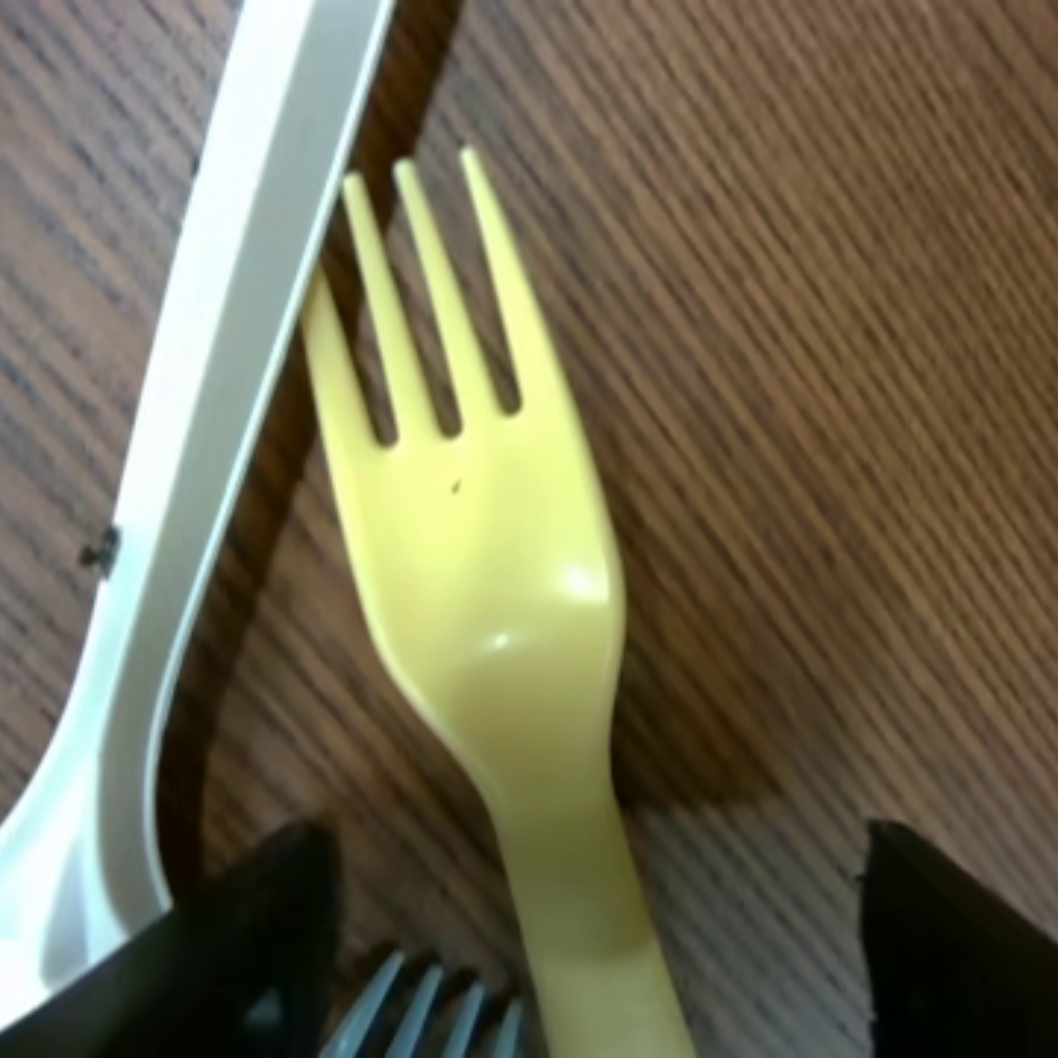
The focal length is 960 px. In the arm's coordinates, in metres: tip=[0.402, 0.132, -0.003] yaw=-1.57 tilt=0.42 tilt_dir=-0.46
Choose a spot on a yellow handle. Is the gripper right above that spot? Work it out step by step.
Yellow handle: pixel (598, 968)
Where the gripper would land: (588, 853)
Error right in the picture ≈ 0.001 m
Error up in the picture ≈ -0.012 m
Picture right, in the arm's axes = (cos(yaw), sin(yaw)) = (cos(-1.57), sin(-1.57)) = (0.001, -1.000)
Picture up, in the arm's axes = (-sin(yaw), cos(yaw)) = (1.000, 0.001)
Move = error right × picture right + error up × picture up = 0.001 × (0.001, -1.000) + (-0.012) × (1.000, 0.001) = (-0.012, -0.001) m
New position = tip + move = (0.402, 0.132) + (-0.012, -0.001) = (0.390, 0.131) m
Length of the move = √((-0.012)² + (-0.001)²) = 0.012 m
Lined up (within 0.02 m)? 0.012 < 0.02, so yes
